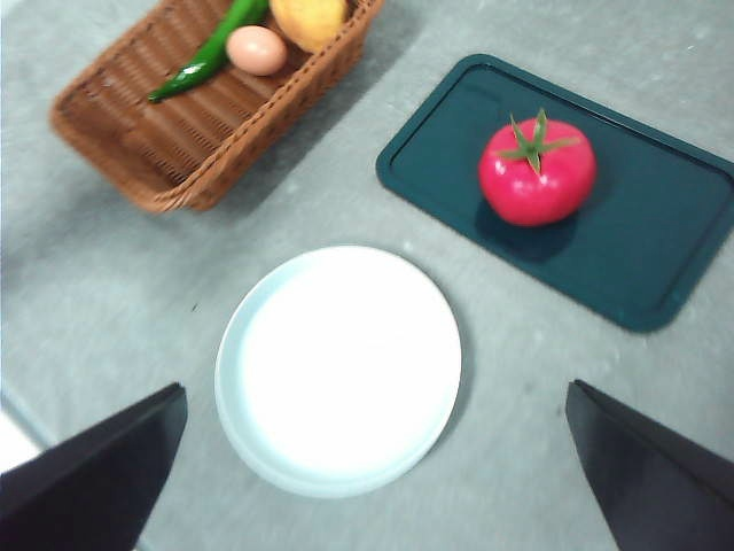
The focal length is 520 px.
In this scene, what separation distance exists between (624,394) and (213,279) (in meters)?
0.336

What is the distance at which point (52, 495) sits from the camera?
0.080 metres

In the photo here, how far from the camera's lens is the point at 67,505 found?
3.26 inches

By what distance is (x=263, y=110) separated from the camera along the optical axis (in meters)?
0.431

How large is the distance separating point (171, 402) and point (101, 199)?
463mm

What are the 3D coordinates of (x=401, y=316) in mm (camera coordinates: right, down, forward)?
(20, 33, 405)

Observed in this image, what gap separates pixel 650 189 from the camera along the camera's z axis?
413mm

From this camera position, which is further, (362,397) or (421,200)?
(421,200)

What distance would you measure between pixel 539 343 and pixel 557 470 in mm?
87

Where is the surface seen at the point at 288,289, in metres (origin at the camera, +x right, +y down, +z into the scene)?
(-0.073, 0.013, 0.428)

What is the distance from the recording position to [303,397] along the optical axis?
1.292 ft

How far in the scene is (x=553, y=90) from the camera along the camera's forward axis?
0.461 metres

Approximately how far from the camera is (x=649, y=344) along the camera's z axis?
0.371 metres

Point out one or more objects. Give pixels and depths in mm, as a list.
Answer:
- dark tray (642,247): 395 mm
- tomato (537,170): 363 mm

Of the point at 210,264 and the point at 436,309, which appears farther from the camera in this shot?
the point at 210,264

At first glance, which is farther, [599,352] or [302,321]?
[302,321]

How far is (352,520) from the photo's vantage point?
0.359m

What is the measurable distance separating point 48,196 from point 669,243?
1.861 feet
